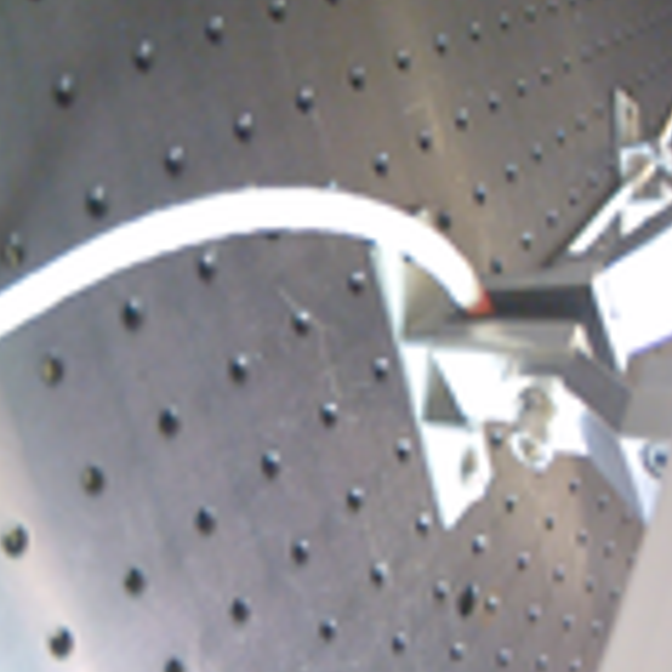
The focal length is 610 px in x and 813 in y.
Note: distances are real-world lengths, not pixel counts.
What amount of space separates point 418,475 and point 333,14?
127 mm

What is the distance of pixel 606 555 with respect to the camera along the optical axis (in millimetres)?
310

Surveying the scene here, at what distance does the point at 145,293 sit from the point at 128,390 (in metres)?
0.020

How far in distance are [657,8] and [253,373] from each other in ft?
1.242

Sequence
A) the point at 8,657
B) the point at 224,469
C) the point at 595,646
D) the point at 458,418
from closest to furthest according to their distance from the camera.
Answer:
the point at 8,657 → the point at 224,469 → the point at 458,418 → the point at 595,646

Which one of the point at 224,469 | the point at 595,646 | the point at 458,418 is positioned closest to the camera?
the point at 224,469

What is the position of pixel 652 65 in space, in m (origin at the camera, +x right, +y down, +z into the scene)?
(0.217, -0.140, 0.366)

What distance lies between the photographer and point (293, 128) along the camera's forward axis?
0.616 feet

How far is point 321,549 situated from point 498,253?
0.398ft

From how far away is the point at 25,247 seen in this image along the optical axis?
139 millimetres

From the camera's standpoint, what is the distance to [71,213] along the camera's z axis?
5.75 inches

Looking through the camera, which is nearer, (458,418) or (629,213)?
(458,418)

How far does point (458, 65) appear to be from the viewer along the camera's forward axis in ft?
0.779

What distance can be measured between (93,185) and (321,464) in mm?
95

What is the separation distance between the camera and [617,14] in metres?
0.336

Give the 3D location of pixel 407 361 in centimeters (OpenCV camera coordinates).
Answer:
(2.5, 0.7, 21.2)

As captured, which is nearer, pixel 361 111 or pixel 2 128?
pixel 2 128

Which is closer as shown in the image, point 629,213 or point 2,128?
point 2,128

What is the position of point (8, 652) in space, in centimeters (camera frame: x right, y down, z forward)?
(-8.3, 6.0, 13.2)

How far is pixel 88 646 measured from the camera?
0.145 metres

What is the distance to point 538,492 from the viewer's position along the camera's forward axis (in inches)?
10.46

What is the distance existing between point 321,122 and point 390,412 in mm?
78

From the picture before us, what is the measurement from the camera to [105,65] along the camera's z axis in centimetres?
15.1
